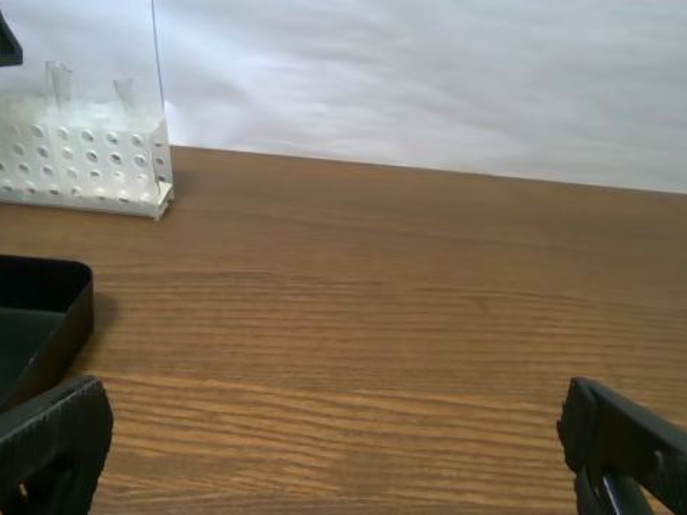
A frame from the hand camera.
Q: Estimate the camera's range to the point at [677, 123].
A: Roughly 23.8 in from the viewpoint.
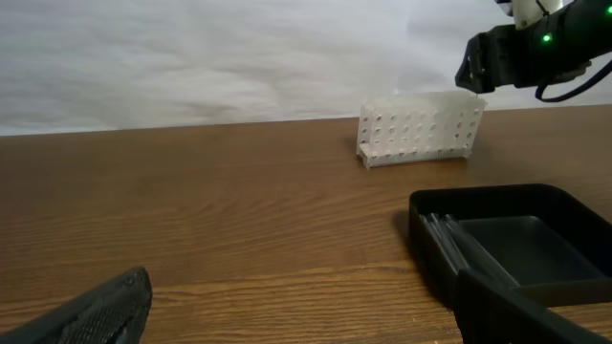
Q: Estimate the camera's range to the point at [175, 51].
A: Roughly 21.2 in from the viewpoint.
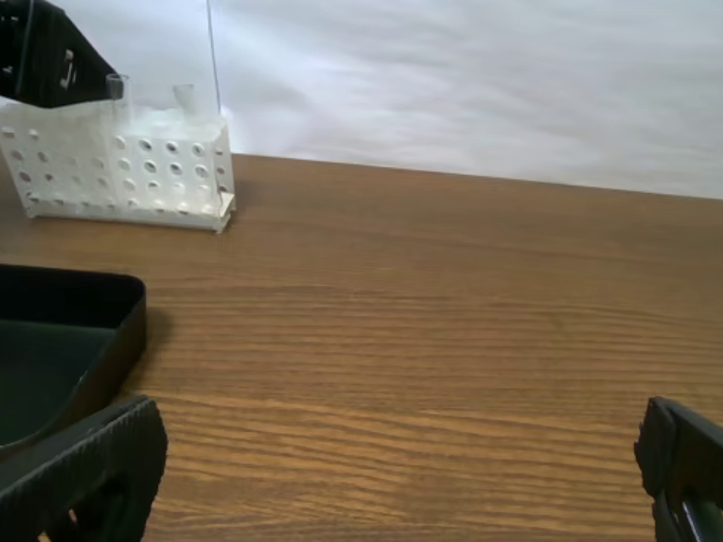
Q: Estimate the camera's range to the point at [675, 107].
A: Roughly 21.8 in from the viewpoint.
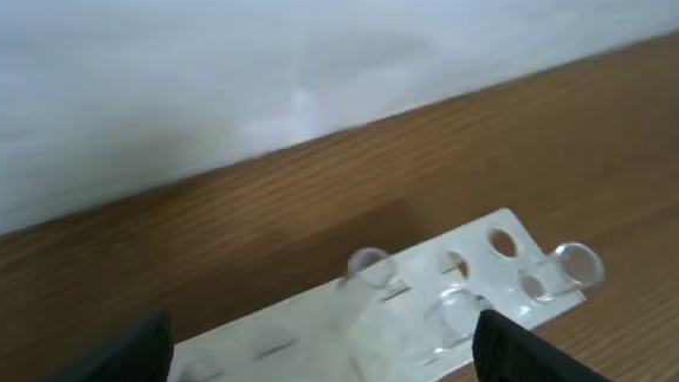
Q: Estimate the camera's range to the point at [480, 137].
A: Roughly 13.8 in from the viewpoint.
